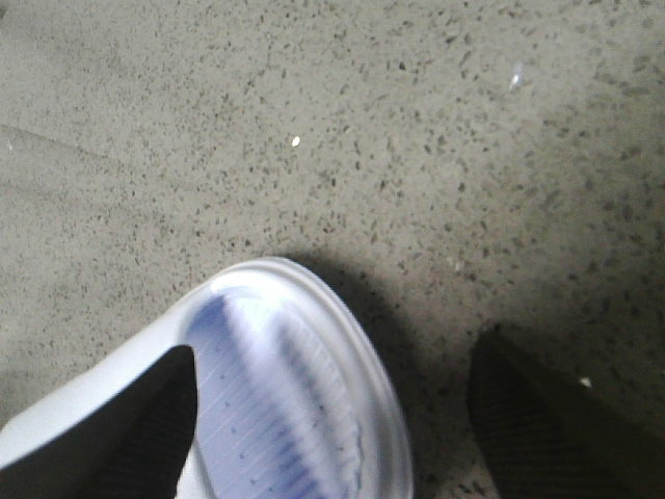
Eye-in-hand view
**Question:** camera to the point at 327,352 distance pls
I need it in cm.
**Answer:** 13.0 centimetres

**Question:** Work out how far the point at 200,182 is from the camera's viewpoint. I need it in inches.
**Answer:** 8.5 inches

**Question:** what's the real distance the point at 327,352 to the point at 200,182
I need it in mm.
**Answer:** 116 millimetres

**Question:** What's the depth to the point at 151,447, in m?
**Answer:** 0.090 metres

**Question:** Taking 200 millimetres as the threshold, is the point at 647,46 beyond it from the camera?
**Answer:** No

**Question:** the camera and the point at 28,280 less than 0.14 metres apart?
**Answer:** No

